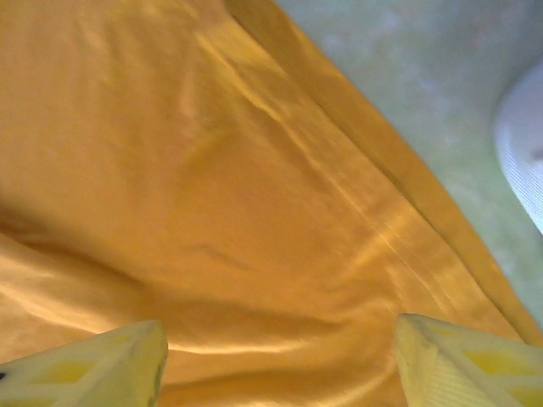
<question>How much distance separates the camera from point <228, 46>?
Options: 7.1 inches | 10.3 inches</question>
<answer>7.1 inches</answer>
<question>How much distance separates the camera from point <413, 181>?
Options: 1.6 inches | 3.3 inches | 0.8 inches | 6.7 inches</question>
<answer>6.7 inches</answer>
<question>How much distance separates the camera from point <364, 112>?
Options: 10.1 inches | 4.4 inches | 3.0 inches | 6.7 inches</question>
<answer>6.7 inches</answer>
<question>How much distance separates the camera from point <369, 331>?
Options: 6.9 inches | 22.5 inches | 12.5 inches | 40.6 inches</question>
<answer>6.9 inches</answer>
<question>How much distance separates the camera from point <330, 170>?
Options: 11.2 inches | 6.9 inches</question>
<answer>6.9 inches</answer>
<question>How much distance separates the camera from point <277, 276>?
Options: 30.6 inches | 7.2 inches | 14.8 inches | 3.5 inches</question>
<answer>7.2 inches</answer>
